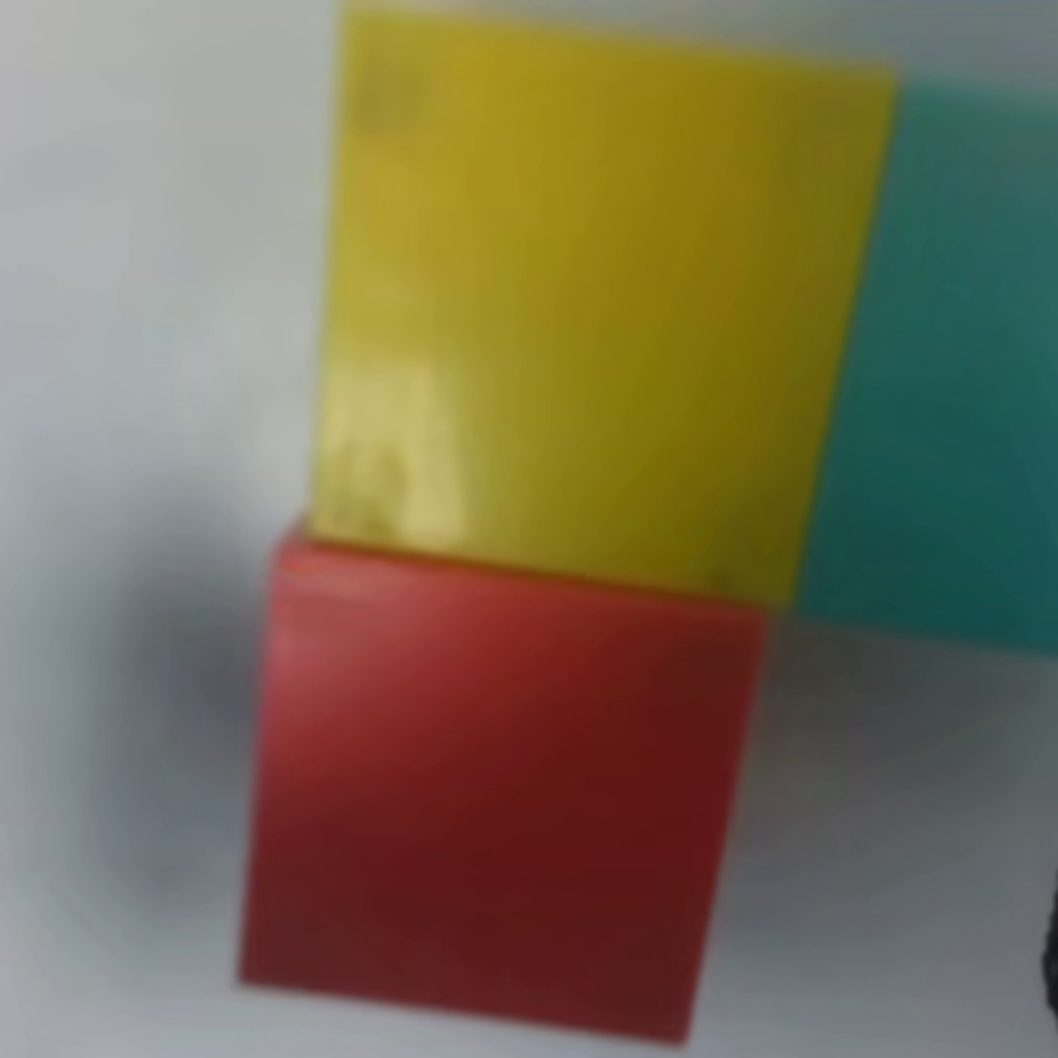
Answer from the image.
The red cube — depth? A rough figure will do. ~11 centimeters
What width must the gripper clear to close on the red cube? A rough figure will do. ~4 centimeters
